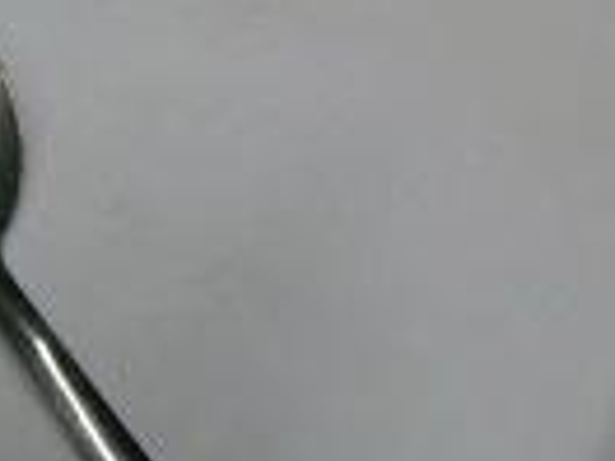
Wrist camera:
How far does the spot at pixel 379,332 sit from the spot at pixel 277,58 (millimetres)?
About 58 mm
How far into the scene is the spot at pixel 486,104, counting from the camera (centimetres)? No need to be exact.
About 18 cm
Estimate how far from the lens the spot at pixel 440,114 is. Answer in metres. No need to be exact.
About 0.18 m
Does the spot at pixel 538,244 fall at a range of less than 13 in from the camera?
Yes
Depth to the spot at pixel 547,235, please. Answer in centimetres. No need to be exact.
About 16 cm
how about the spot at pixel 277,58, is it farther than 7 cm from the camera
Yes
